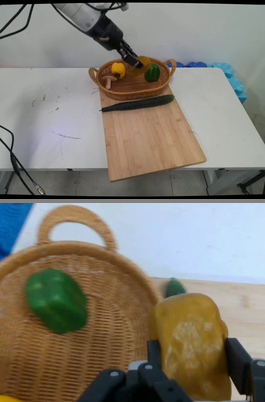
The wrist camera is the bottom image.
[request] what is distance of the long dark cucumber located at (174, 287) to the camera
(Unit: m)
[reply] about 0.444 m
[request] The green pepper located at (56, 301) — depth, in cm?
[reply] about 37.5 cm
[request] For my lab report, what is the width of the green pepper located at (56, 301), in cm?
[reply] about 7.0 cm
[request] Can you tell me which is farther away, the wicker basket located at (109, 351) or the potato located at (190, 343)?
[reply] the wicker basket
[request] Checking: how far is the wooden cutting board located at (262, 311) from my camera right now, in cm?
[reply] about 47.6 cm
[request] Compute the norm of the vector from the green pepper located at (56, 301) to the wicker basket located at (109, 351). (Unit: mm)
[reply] about 109 mm
